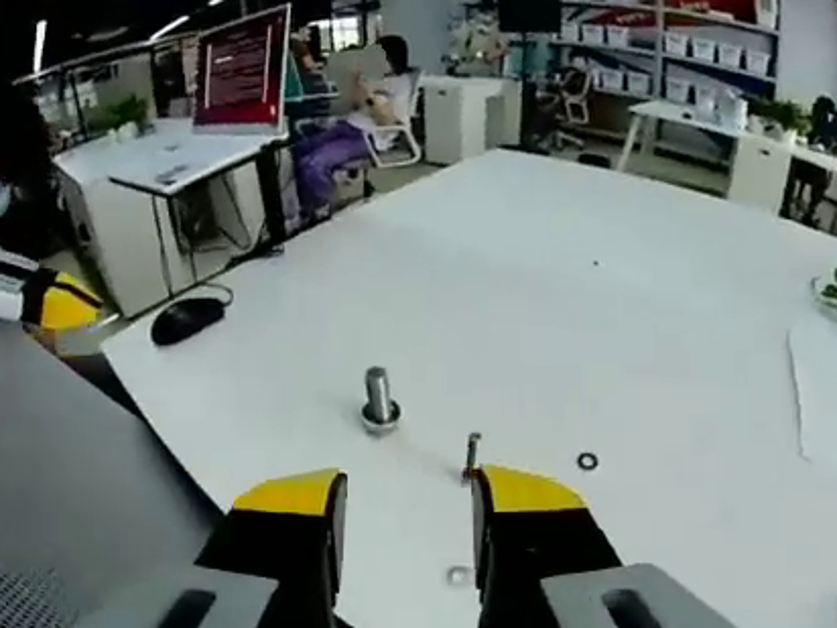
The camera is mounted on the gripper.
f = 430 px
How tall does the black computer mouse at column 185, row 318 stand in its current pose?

2.8 centimetres

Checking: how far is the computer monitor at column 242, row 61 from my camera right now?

75.5 centimetres

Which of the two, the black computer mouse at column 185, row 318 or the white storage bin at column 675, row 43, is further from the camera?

The white storage bin

